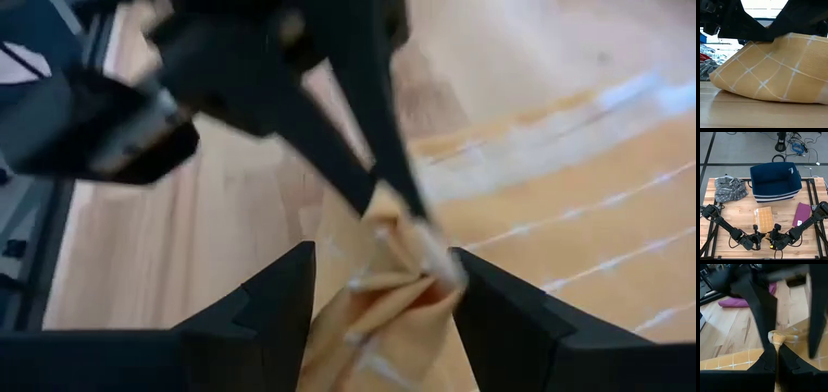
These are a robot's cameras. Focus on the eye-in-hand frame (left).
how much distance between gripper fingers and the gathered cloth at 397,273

~0.02 meters.

